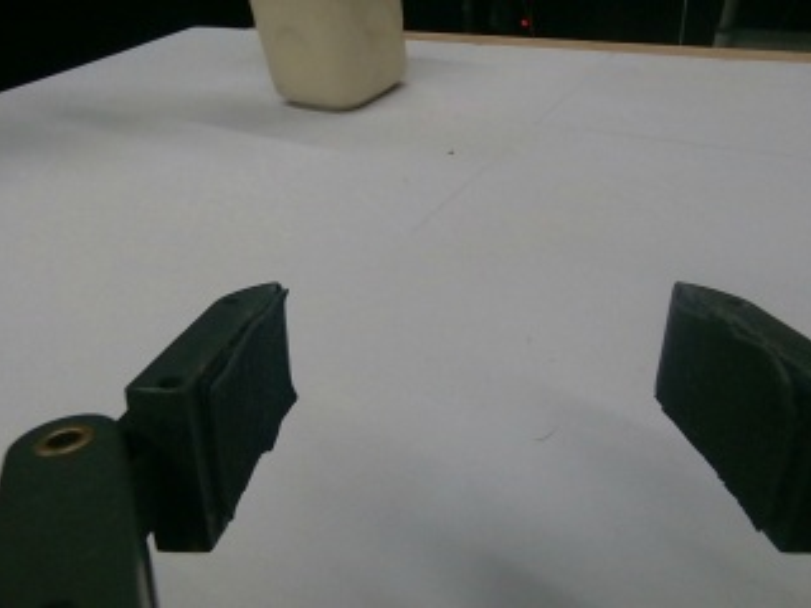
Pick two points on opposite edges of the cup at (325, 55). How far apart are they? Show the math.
True span ≈ 9.4 cm
Endpoints: (267, 55), (404, 55)
Span in pixels = 404 - 267 = 137 px
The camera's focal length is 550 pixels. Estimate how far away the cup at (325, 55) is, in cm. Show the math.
Depth = focal length * true span / span in pixels = 550 * 9.4 / 137 = 37.7 cm
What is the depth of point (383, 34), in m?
0.369
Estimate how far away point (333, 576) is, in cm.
13.4
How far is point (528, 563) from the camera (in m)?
0.133
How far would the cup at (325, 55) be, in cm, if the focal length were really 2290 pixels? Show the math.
Depth = focal length * true span / span in pixels = 2290 * 9.4 / 137 = 157.1 cm
